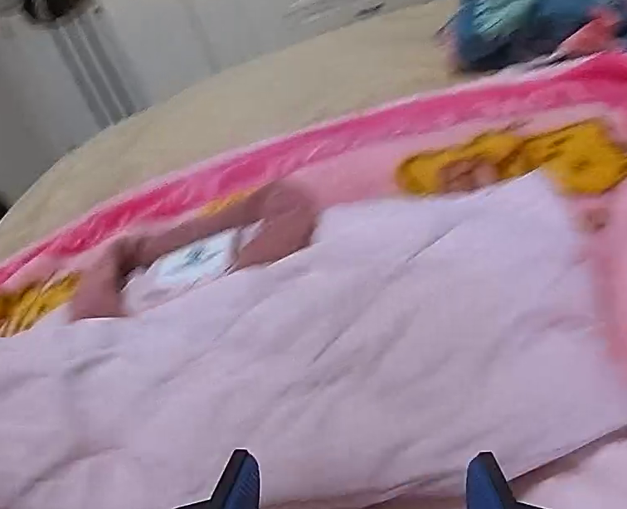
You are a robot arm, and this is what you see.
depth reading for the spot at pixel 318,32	2387 millimetres
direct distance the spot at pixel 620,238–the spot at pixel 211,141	736 millimetres
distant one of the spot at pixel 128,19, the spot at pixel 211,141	The spot at pixel 128,19
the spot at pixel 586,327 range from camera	206 millimetres
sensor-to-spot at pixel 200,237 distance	479 millimetres
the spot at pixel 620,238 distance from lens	290 millimetres
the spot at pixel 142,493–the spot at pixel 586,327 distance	215 millimetres
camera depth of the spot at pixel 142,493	198 millimetres
